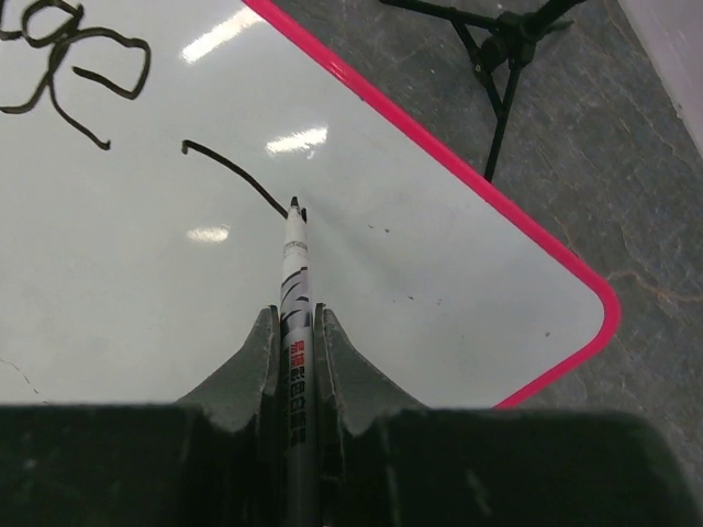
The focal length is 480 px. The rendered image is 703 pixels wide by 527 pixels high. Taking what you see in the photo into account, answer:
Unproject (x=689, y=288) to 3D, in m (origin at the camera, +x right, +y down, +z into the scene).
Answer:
(0.327, 0.024, 0.492)

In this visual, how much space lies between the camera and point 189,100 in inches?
7.06

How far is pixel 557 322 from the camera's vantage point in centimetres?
21.1

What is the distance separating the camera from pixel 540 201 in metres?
0.447

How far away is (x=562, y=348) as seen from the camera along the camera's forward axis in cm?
21.6

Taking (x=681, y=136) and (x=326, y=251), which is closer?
(x=326, y=251)

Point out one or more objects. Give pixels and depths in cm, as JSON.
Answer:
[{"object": "marker", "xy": [294, 269], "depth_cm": 14.9}]

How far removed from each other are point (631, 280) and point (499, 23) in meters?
0.268

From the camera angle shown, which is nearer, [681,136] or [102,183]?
[102,183]

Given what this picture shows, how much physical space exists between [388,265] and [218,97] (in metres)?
0.097

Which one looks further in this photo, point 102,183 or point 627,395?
point 627,395

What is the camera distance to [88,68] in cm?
17.7

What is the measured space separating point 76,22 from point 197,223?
89 mm

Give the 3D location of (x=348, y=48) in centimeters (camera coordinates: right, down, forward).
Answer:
(-0.3, -18.0, 40.0)

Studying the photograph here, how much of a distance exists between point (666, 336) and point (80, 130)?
52.1cm

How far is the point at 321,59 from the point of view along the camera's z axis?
0.170 metres

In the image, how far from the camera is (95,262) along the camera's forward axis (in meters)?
0.218

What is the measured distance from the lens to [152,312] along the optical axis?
0.749ft
